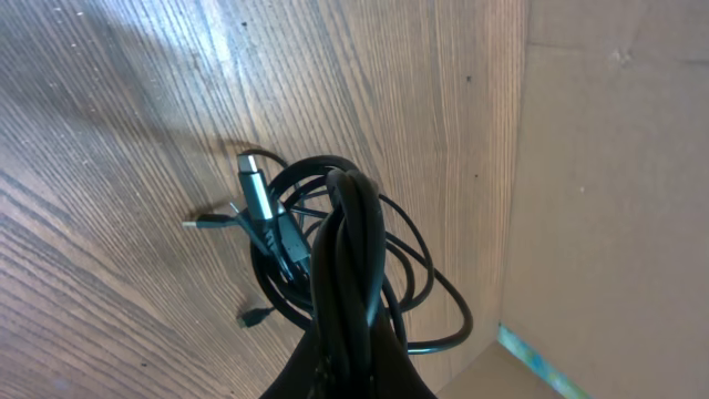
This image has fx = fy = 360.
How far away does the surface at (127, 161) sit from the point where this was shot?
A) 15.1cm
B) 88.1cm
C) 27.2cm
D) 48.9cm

C

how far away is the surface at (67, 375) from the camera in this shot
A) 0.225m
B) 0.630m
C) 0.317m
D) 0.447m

C

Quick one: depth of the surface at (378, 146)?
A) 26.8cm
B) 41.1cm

B

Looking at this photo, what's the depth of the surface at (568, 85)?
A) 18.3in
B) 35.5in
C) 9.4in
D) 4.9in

A

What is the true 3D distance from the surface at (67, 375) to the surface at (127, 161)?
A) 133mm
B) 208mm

B

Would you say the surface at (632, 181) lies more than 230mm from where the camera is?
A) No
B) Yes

B

